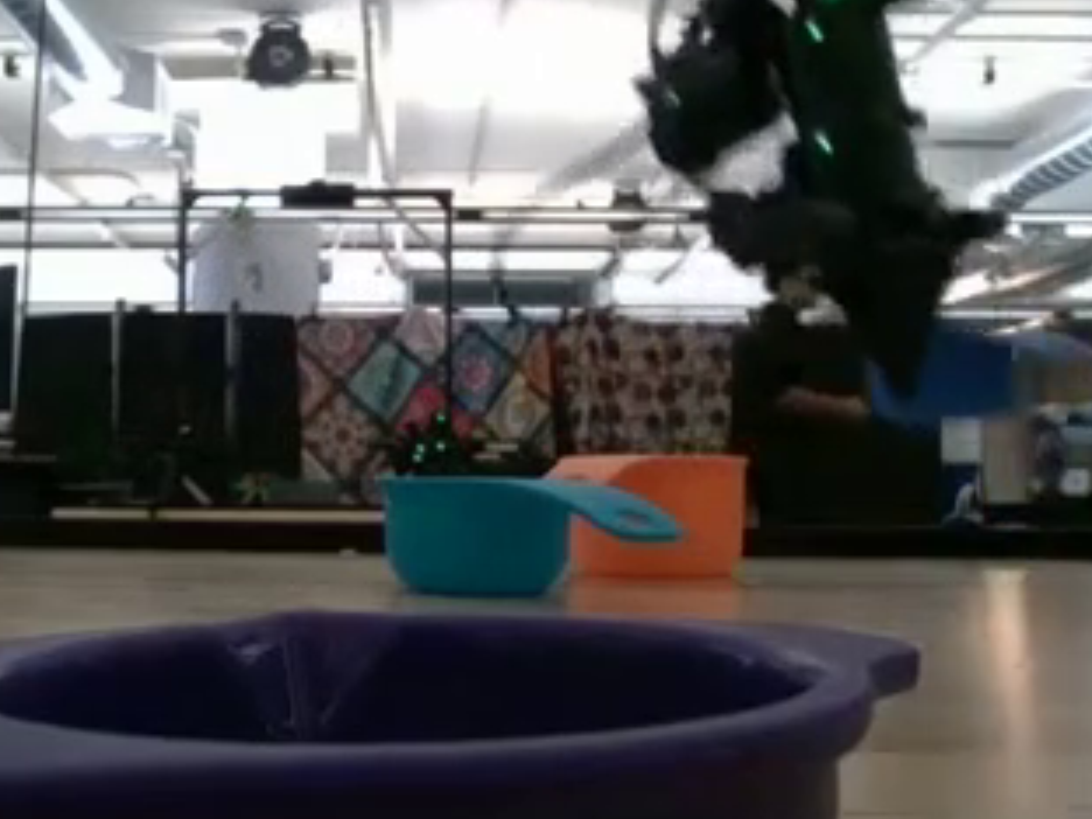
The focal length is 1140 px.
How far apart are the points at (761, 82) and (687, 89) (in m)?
0.04
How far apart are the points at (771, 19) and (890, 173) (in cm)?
11.6
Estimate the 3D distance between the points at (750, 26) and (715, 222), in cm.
11.1
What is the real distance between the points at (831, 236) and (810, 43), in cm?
12.5
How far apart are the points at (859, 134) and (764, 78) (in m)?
0.07
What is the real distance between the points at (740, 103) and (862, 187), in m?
0.08
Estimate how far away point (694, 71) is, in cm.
63.6
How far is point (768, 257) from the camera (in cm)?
54.4
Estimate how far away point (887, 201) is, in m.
0.57
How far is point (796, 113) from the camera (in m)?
0.60
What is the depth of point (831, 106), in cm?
58.5
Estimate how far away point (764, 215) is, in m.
0.54
